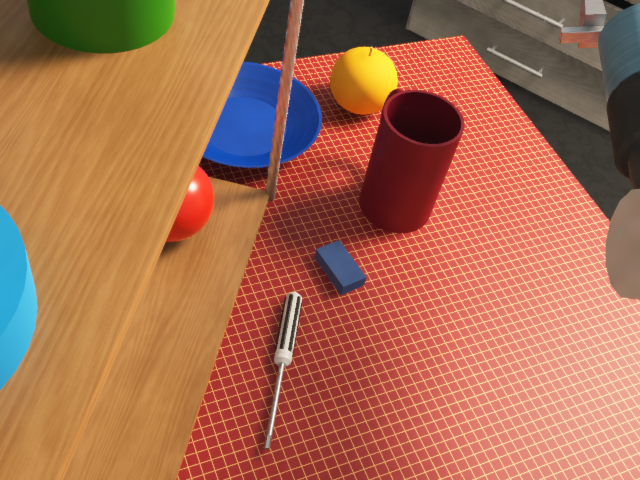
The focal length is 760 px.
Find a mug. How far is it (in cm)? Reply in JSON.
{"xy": [408, 163], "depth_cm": 63.7}
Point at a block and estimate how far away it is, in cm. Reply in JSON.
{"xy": [340, 267], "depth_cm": 65.5}
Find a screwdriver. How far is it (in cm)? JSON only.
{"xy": [284, 351], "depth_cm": 59.3}
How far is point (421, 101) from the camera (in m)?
0.669
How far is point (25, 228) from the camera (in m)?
0.290
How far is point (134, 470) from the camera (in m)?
0.524
